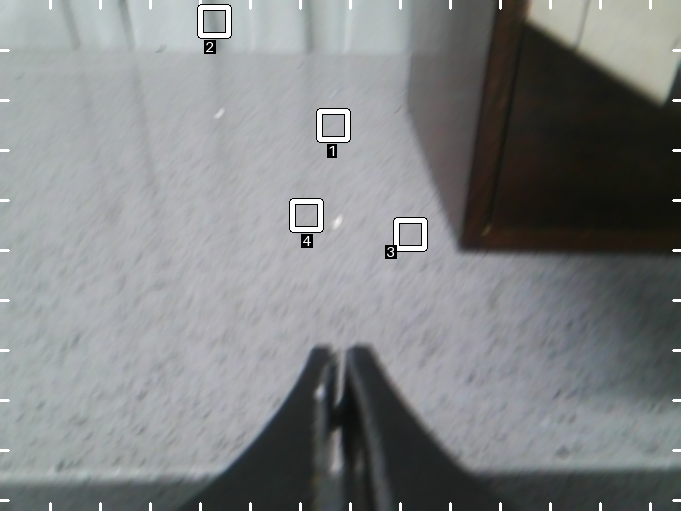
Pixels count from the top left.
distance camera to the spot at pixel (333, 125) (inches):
18
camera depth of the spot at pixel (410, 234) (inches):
11
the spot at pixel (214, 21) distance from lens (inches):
26
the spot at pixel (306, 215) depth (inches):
12
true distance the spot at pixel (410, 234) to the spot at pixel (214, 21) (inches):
20
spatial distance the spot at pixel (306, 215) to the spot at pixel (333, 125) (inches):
7
